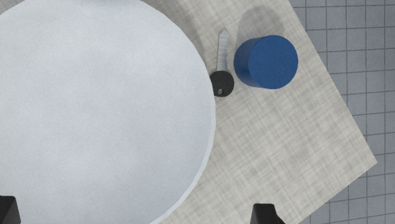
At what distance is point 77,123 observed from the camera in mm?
240

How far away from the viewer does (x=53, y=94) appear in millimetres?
234

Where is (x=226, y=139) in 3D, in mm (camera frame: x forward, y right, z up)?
(271, 20, -19)

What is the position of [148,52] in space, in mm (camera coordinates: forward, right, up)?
(239, -31, 38)

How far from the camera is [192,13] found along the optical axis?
10.01 inches

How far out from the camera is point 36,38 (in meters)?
0.219

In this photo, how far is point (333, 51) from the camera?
11.22 inches

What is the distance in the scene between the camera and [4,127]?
0.735 feet

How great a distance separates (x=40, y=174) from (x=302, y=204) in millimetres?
188

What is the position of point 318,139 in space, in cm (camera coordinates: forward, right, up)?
(29.0, 9.0, -2.0)

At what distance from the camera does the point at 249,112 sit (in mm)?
273

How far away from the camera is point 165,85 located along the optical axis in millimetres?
246

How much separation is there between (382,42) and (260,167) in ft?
0.441

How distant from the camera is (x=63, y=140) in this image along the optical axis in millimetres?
238
